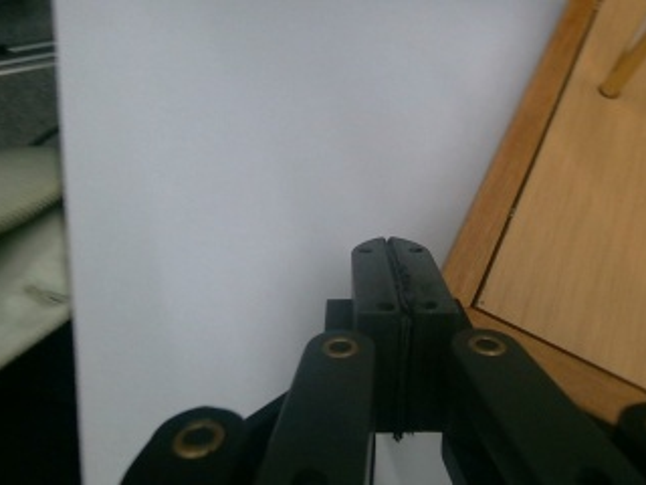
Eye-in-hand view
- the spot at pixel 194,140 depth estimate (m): 0.14
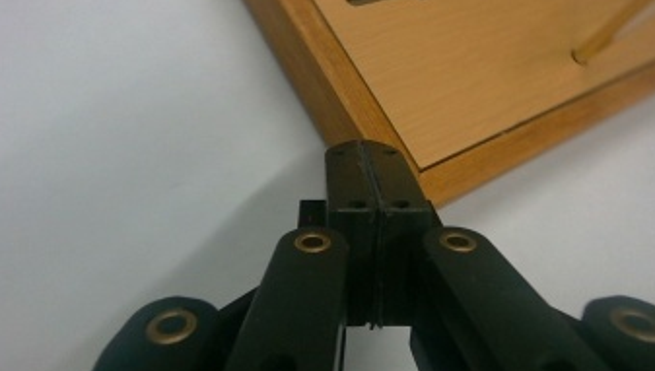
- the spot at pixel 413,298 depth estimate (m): 0.08
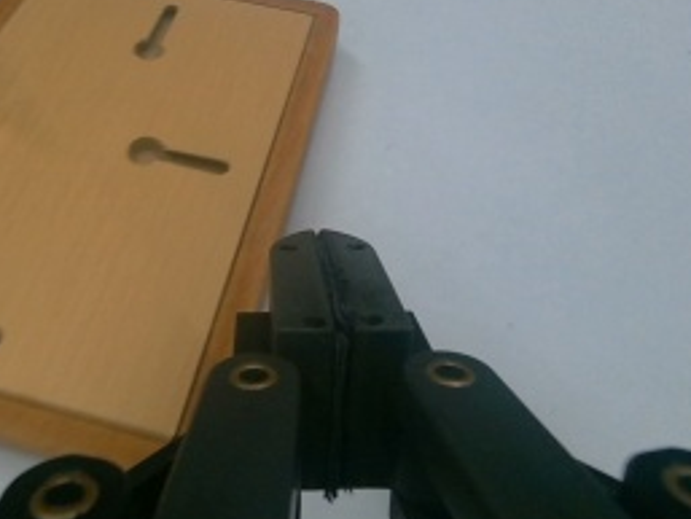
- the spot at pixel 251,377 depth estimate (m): 0.07
